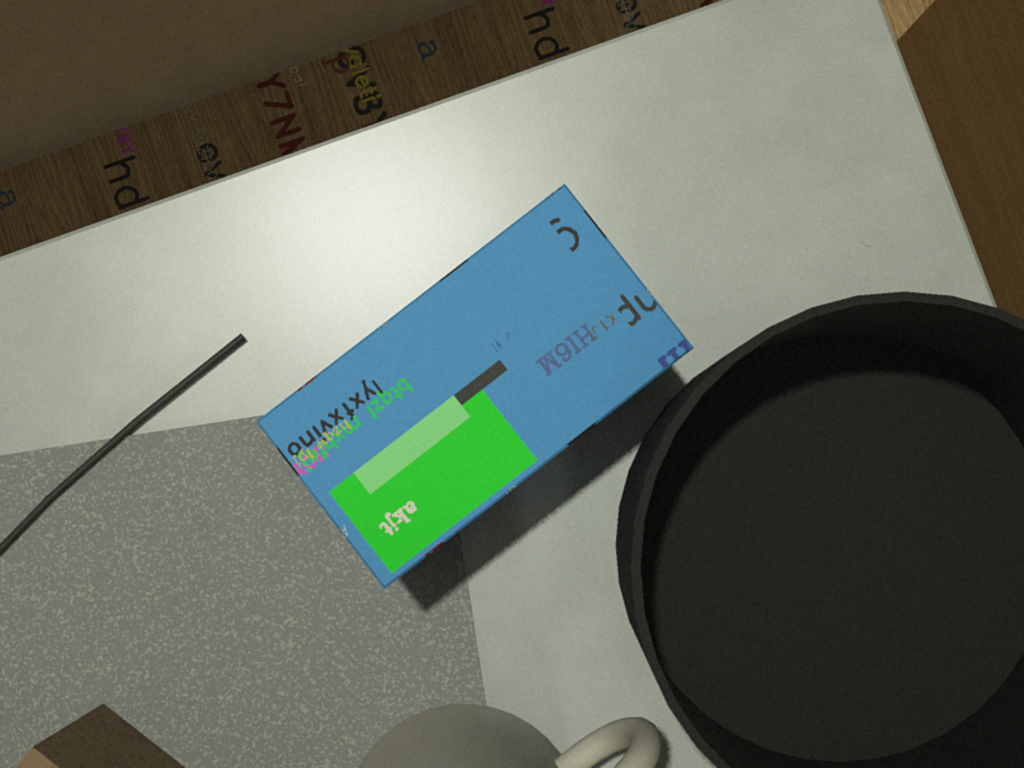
**How far from the camera would you say the box at (474,385) is? Reply in plain English.**
Looking through the camera, the box at (474,385) is about 439 millimeters away.

**Give me the depth of the point at (826,82). Reply in plain English.**
The distance from the camera to the point at (826,82) comes out to 520 millimeters.

**Tell me the distance between the box at (474,385) and the point at (561,431). Reply in plain English.**
From the box at (474,385) to the point at (561,431) it is 32 millimeters.

**I need to know: is the point at (600,430) nearer the camera than the point at (411,519) is? (Y/N)**
N.

**The point at (125,473) to the point at (600,430), how far? Reply in plain English.**
distance from the point at (125,473) to the point at (600,430) is roughly 180 millimeters

**If you measured from the camera, would the point at (125,473) or the point at (561,431) be closer? Reply in plain English.**
Weighing the point at (125,473) against the point at (561,431) for camera distance, the nearer is the point at (561,431).

**What's the camera depth reading for the point at (690,694)? Reply in plain English.**
The camera sees the point at (690,694) at a depth of 504 millimeters.

